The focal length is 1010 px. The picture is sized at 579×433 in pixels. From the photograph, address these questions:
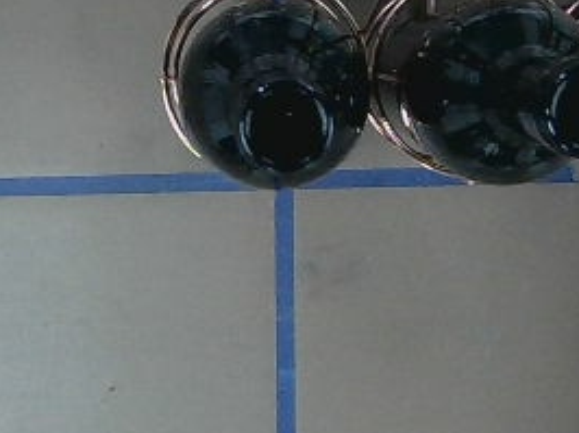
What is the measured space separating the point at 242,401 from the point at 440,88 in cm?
23.2

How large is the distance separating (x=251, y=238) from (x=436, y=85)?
17.7 centimetres

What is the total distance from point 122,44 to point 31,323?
149 mm

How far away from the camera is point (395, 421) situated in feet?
1.73

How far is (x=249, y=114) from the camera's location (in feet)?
1.09

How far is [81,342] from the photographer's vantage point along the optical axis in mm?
517

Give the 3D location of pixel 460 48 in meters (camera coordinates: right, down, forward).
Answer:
(0.061, -0.060, 0.356)

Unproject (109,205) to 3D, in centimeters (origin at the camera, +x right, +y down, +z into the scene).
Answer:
(-9.0, -0.6, 50.5)

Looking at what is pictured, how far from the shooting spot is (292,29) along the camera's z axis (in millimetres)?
380

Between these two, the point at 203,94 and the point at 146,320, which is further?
the point at 146,320

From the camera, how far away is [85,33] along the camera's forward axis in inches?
19.29

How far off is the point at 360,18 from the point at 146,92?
0.366 ft

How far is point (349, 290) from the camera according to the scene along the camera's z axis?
0.52m

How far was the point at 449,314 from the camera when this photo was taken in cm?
51.9

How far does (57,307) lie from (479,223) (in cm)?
21.8

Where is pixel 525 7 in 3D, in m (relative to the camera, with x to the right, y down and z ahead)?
(0.088, -0.078, 0.370)

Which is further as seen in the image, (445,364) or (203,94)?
(445,364)

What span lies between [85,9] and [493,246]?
236 mm

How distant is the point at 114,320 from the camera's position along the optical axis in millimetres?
515

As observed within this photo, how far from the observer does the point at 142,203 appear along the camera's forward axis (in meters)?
0.51
